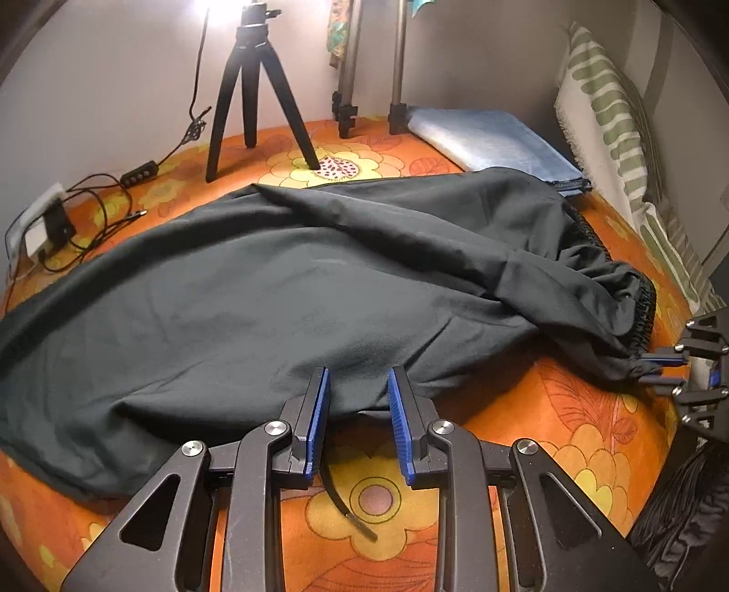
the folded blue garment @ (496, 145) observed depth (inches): 13.1
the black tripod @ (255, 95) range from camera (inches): 9.4
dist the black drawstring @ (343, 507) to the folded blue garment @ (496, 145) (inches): 17.8
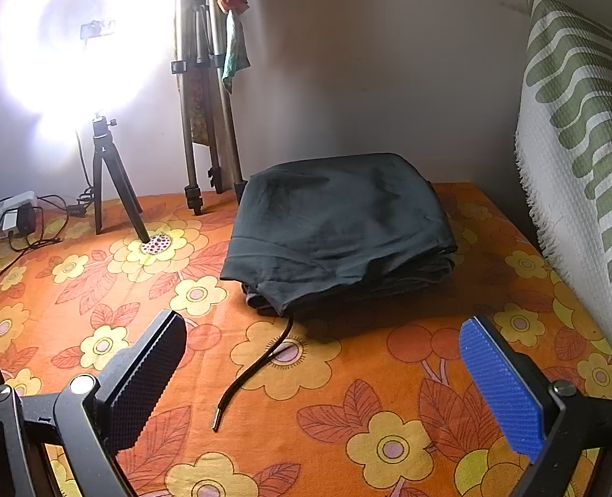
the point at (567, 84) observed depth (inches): 14.0
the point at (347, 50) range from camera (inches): 18.7
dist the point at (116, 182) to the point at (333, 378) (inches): 16.2
